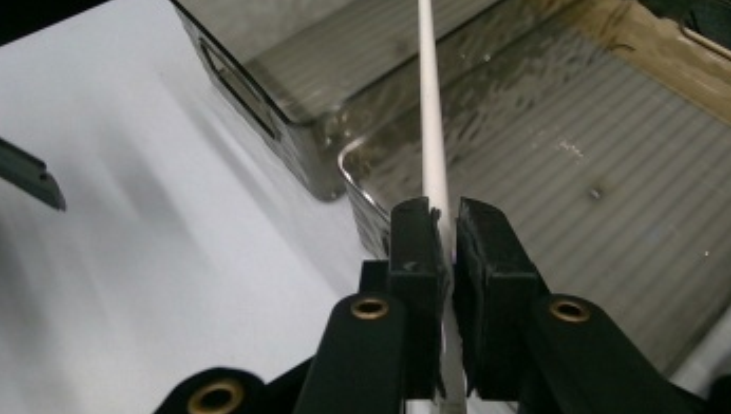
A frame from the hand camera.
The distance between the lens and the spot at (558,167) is 28.3 centimeters.
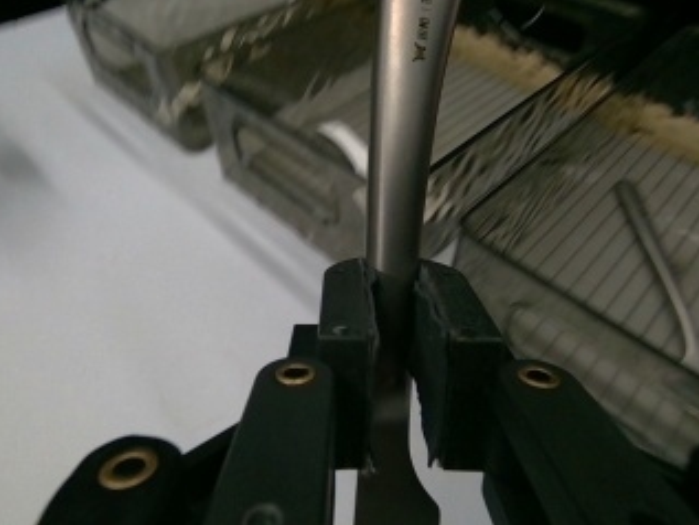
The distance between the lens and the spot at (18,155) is 34.0 centimeters.
